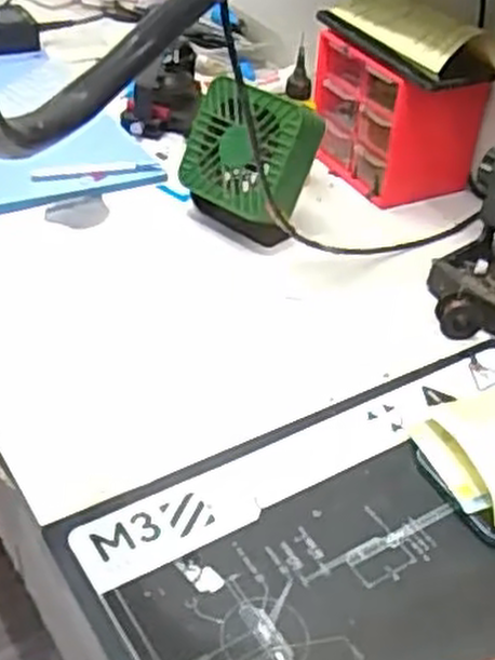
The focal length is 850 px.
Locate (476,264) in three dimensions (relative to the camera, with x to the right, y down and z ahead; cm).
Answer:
(17.7, -5.1, 64.4)

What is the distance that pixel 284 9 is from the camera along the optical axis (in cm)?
91.8

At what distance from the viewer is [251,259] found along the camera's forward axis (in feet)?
2.219

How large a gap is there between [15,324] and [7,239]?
6.7 cm

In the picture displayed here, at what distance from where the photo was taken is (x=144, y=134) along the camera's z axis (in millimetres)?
801

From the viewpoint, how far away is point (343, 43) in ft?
2.329

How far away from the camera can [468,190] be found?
29.87 inches

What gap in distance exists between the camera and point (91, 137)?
75.7cm

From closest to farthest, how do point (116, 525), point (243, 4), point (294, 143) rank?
1. point (116, 525)
2. point (294, 143)
3. point (243, 4)

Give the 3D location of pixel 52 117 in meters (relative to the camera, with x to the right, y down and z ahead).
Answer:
(-0.086, -0.094, 0.381)

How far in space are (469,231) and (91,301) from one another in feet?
1.032

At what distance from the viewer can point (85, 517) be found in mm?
450

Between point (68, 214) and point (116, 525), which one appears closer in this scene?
point (116, 525)

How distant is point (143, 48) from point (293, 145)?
223mm

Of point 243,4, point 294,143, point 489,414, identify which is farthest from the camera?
point 243,4

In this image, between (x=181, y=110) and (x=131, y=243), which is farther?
(x=181, y=110)

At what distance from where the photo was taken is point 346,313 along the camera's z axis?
25.83 inches

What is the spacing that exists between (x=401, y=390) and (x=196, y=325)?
0.664ft

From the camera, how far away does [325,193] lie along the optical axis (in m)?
0.756

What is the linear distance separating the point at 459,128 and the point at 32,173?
1.190ft

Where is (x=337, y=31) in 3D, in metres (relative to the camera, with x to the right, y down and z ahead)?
(0.077, -0.253, 0.712)

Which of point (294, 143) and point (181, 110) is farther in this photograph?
point (181, 110)

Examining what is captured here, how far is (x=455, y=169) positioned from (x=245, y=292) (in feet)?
0.752
